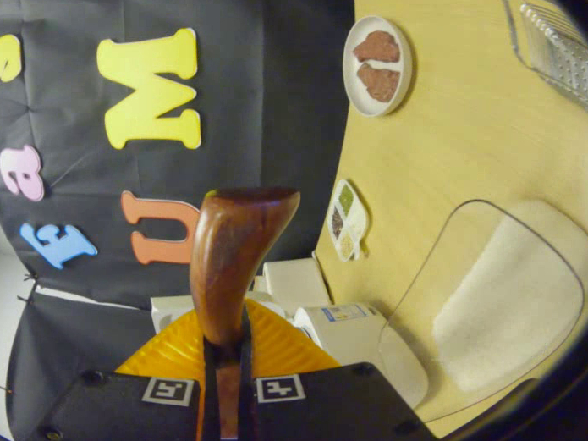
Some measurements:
From where the camera sits, does the wooden spoon at (233, 256) lie nearer than the plate at (378, 66)? -> Yes.
Range to the surface at (184, 338)? -> 9.5 cm.
Estimate depth: the surface at (340, 78). -> 58.5 cm.
How far do you reckon the wooden spoon at (233, 256) is from the plate at (378, 66)? -> 48.7 cm.
Which has the lower depth value, the surface at (29, 215) or the surface at (78, 266)? -> The surface at (29, 215).
closer to camera: the surface at (79, 332) or the surface at (337, 101)? -> The surface at (337, 101).
depth from camera for the surface at (226, 244) -> 7.6 cm.
The surface at (79, 332) from the surface at (226, 244), distance? -> 119.9 cm.
